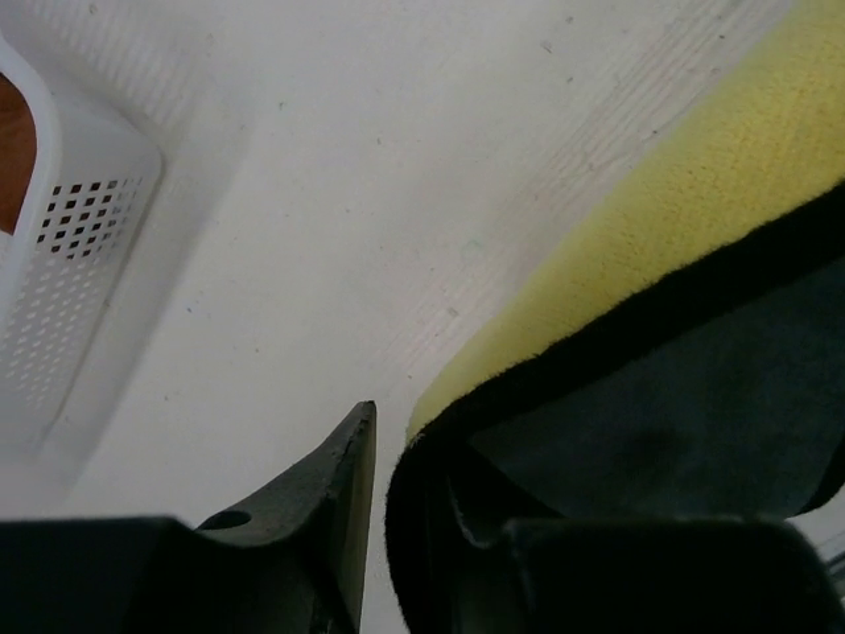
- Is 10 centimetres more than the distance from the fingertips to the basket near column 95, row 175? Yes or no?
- No.
